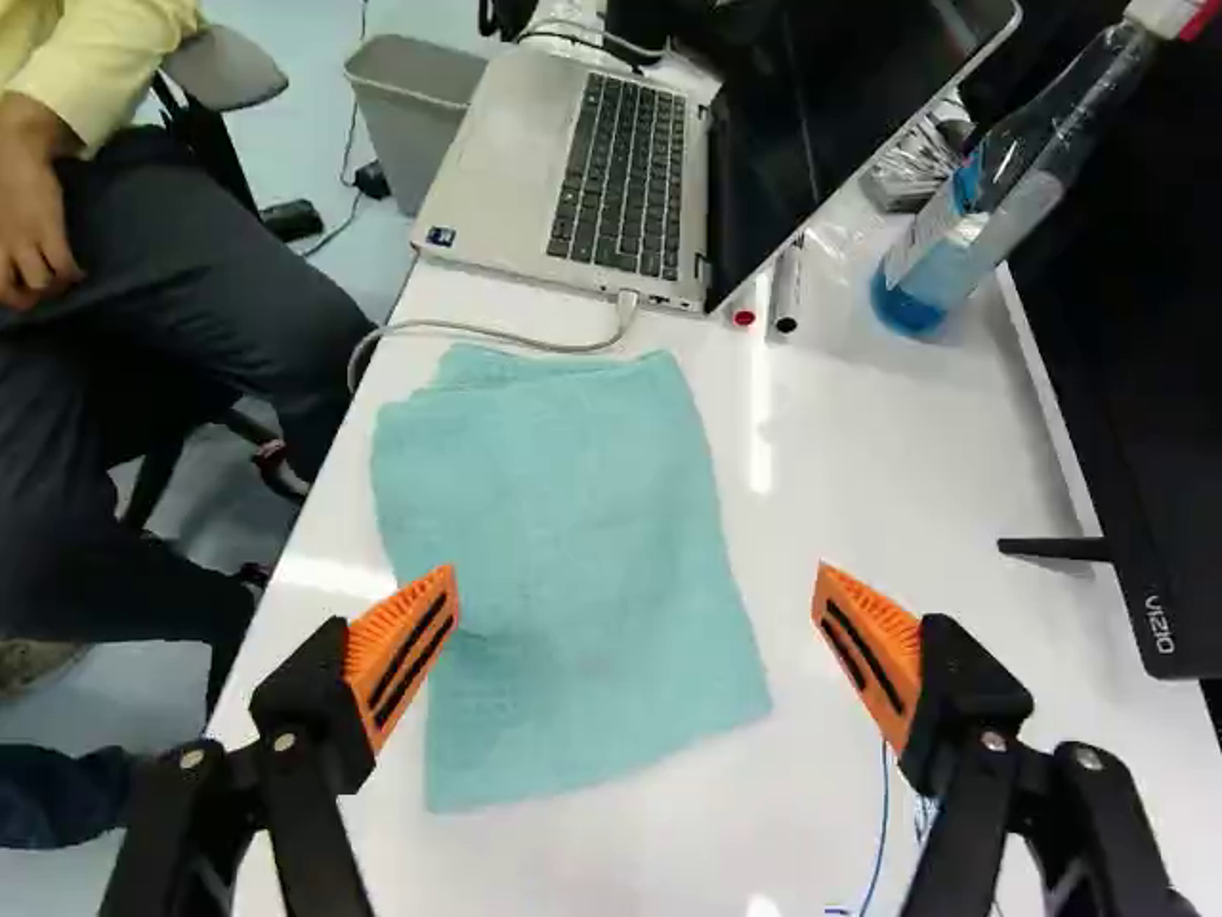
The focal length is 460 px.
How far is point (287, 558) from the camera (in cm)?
23.4
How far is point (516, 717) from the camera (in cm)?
20.4
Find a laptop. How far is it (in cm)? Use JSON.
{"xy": [621, 182], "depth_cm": 39.7}
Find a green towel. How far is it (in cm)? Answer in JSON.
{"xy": [564, 537], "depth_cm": 24.0}
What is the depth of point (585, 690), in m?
0.212
